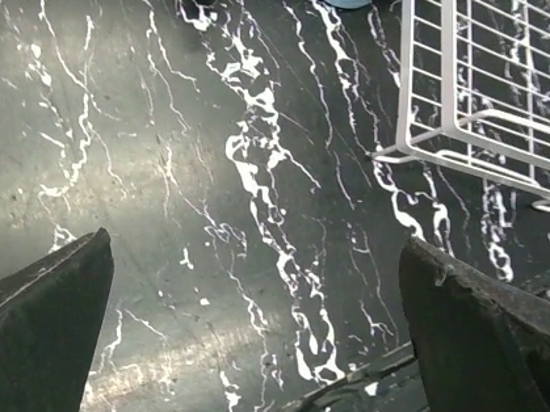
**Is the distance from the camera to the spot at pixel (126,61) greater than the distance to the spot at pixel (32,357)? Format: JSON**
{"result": true}

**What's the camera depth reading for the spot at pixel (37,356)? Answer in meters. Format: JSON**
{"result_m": 0.100}

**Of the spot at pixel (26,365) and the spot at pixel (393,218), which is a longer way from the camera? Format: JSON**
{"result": "spot at pixel (393,218)"}

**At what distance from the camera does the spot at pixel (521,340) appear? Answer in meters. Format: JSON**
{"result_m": 0.081}

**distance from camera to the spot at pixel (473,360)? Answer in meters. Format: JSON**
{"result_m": 0.098}

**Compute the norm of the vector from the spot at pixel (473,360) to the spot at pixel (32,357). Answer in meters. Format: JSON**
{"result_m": 0.084}

